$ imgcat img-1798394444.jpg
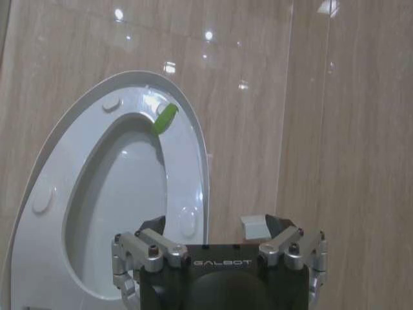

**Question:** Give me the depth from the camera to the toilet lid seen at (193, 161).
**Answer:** 48.2 centimetres

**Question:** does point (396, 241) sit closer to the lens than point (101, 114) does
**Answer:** yes

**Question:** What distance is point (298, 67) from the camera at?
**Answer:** 82.5 centimetres

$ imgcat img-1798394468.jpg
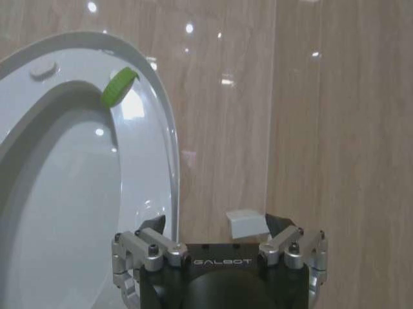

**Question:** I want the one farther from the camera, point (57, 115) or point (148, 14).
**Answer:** point (148, 14)

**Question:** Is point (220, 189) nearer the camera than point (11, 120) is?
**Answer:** no

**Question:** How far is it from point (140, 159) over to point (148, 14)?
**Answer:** 50.7 centimetres

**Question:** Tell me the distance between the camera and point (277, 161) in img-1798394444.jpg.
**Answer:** 79.3 centimetres

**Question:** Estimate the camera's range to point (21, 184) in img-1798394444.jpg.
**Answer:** 72.7 centimetres

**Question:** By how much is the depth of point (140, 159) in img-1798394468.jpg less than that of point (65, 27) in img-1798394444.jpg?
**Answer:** 43.5 centimetres

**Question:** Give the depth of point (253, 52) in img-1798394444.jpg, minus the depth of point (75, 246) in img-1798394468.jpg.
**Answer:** 45.4 centimetres

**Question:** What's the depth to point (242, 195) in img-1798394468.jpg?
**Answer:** 69.3 centimetres

